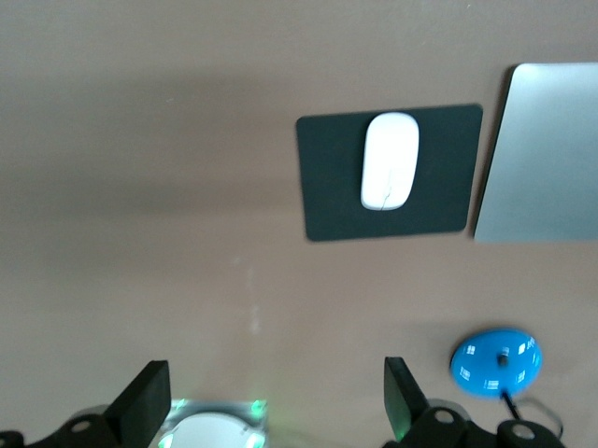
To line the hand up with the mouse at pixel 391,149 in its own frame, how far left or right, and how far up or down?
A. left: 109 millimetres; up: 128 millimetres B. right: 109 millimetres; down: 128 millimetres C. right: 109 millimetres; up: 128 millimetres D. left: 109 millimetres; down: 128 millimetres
C. right: 109 millimetres; up: 128 millimetres
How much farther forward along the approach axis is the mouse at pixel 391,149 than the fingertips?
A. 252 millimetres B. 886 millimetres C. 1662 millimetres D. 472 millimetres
A. 252 millimetres
